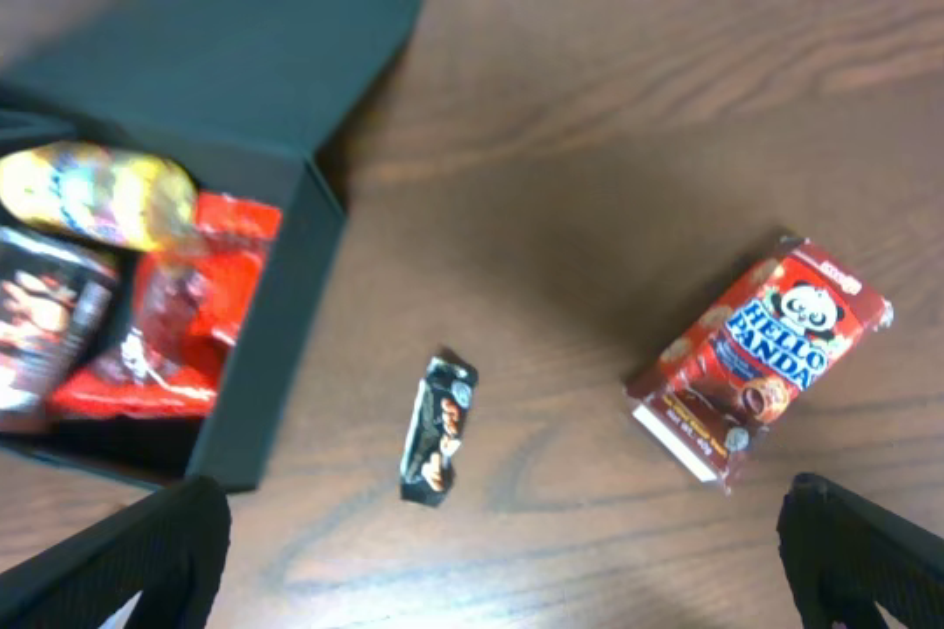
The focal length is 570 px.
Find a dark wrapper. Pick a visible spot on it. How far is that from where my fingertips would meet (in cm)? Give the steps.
Where the fingertips would meet: at (500, 520), depth ≈ 9.5 cm
Dark wrapper: at (443, 402), depth ≈ 32.5 cm
Ahead = object depth − fingertip depth = 32.5 − 9.5 = 23.0 cm
Right of the fingertips ≈ -3.3 cm
Down from the fingertips ≈ 1.7 cm
Total distance = √(ahead² + right² + down²) = √(23.0² + (-3.3)² + 1.7²) = 23.3 cm
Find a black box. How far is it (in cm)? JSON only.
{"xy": [217, 84], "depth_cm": 32.3}
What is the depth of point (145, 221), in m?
0.320
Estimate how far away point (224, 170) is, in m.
0.332
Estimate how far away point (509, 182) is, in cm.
38.6
